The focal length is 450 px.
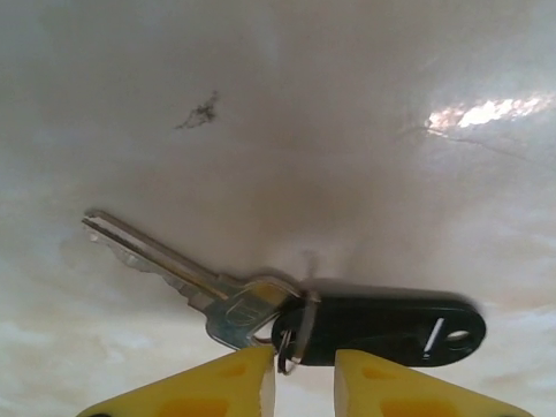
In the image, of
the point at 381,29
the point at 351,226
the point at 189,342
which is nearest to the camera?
the point at 381,29

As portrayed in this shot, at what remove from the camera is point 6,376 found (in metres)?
0.12

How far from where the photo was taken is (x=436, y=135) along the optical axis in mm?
76

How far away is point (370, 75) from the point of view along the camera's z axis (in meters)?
0.07

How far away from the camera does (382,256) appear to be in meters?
0.09

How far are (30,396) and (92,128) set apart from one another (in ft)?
0.28

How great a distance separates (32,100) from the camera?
0.08m

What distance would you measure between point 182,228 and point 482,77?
0.06 meters

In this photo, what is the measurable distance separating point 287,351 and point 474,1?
0.08 m

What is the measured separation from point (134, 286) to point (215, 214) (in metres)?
0.03

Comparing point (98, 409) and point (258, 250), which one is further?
point (258, 250)

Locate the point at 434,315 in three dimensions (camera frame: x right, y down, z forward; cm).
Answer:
(3.4, 2.3, 9.8)

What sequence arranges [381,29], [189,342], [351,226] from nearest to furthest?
[381,29]
[351,226]
[189,342]

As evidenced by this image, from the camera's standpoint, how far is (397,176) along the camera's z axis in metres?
0.08

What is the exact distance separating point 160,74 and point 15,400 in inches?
4.13

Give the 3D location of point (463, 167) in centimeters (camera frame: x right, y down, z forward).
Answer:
(3.3, -0.7, 7.9)

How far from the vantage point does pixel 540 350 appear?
0.11m

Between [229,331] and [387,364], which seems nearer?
[387,364]

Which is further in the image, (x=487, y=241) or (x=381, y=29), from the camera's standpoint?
(x=487, y=241)

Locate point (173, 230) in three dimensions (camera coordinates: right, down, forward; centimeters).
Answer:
(-2.0, 0.4, 9.0)

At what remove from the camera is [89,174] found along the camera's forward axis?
0.08m

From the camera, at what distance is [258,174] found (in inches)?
3.24
